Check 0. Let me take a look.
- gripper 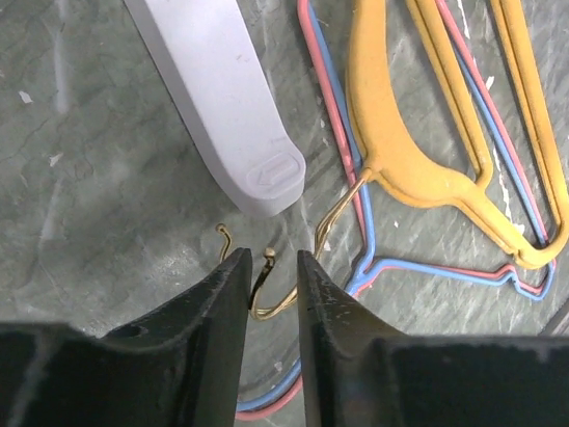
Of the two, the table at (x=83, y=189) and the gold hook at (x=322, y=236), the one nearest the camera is the table.
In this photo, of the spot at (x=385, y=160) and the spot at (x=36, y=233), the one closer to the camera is the spot at (x=36, y=233).
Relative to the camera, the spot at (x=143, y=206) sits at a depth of 6.1 inches.
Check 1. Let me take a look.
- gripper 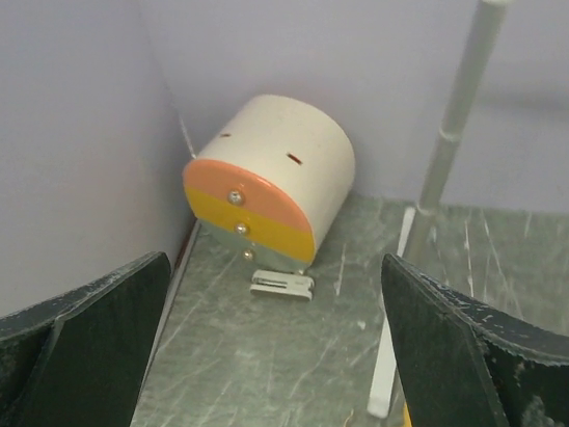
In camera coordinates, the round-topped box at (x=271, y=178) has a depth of 21.0 inches.
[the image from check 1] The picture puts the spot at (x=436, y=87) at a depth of 24.2 inches.
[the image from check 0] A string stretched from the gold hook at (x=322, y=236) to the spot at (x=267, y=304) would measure 1.7 inches.
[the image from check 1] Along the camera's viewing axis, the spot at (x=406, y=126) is 26.8 inches out.
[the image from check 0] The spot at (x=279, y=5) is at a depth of 6.4 inches.
